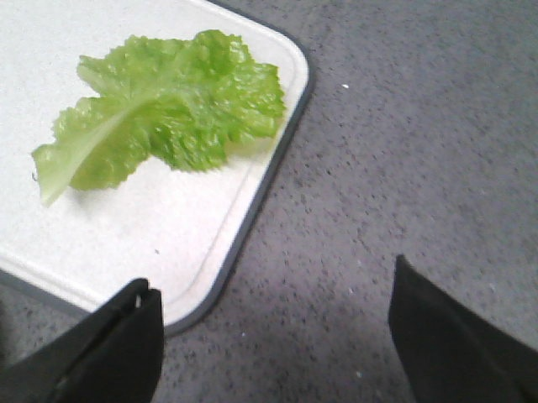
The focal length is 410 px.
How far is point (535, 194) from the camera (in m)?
0.31
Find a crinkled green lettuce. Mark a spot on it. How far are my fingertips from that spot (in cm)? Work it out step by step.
Where the fingertips would meet: pixel (277, 305), depth ≈ 11.7 cm
Crinkled green lettuce: pixel (178, 98), depth ≈ 25.3 cm
Forward = object depth - fingertip depth = 25.3 - 11.7 = 13.6 cm
Right of the fingertips ≈ -5.7 cm
Down from the fingertips ≈ -8.9 cm
Total distance = √(forward² + right² + down²) = √(13.6² + (-5.7)² + (-8.9)²) = 17.2 cm
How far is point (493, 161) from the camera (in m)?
0.32
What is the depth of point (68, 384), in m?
0.07
